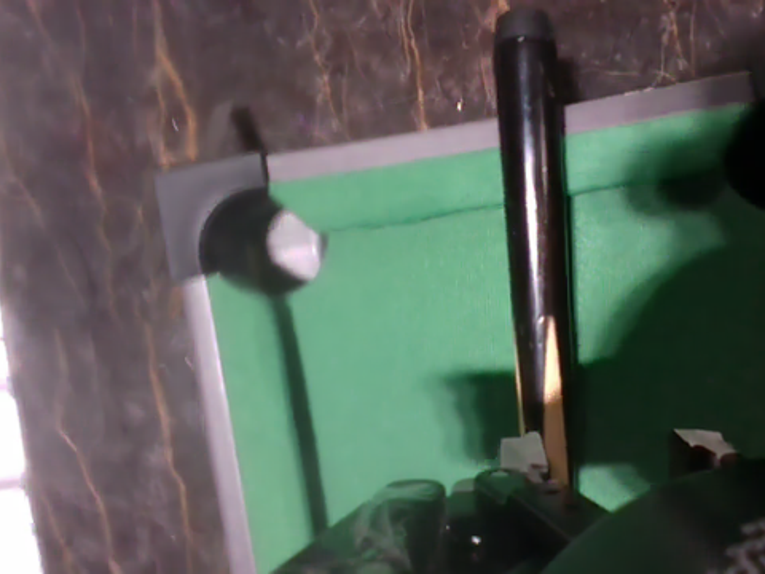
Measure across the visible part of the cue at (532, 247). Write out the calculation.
Actual size ≈ 1.7 cm
Edge pixels: (509, 249), (566, 245)
Size in pixels = sqrt((566 - 509)^2 + (249 - 245)^2) = 57 px
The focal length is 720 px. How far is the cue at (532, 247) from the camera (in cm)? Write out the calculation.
Depth = focal length * actual size / size in pixels = 720 * 1.7 / 57 = 21.5 cm
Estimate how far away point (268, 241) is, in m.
0.283
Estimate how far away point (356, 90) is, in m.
0.308
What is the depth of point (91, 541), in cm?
32.0
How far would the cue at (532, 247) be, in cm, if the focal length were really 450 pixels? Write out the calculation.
Depth = focal length * actual size / size in pixels = 450 * 1.7 / 57 = 13.4 cm
